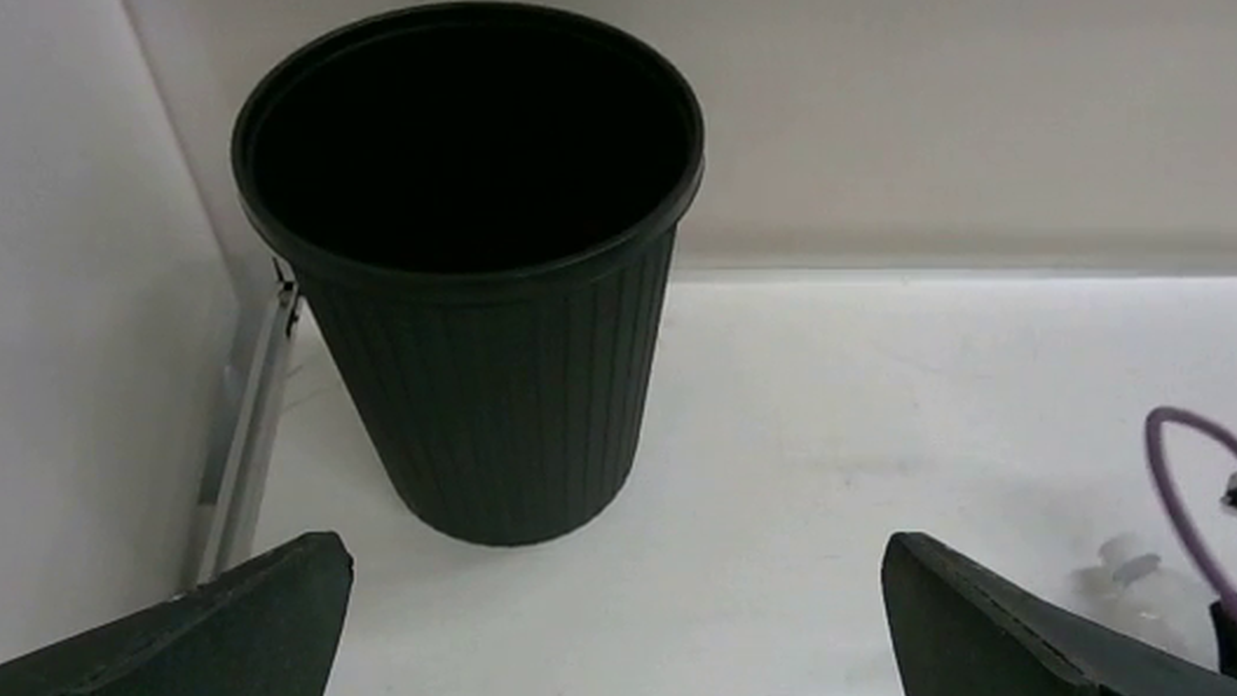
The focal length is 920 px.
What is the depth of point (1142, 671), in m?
0.09
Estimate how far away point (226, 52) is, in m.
0.63
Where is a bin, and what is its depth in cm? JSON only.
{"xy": [483, 277], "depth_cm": 39.5}
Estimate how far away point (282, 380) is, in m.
0.71
